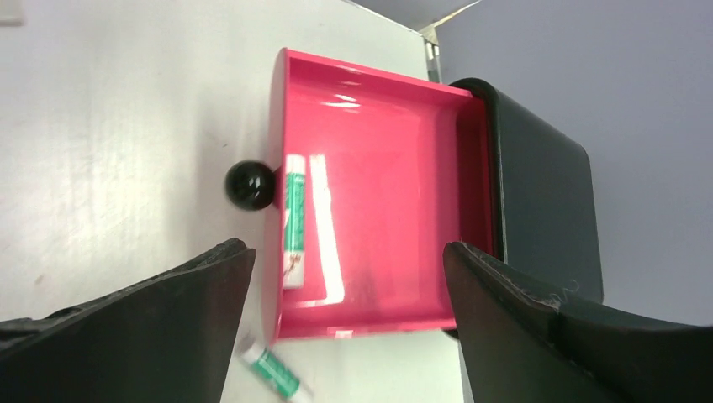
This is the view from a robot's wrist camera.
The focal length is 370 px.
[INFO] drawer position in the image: <378, 210>
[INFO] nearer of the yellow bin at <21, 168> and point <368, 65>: not visible
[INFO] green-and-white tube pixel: <293, 221>
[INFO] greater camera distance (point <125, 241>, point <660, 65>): point <660, 65>
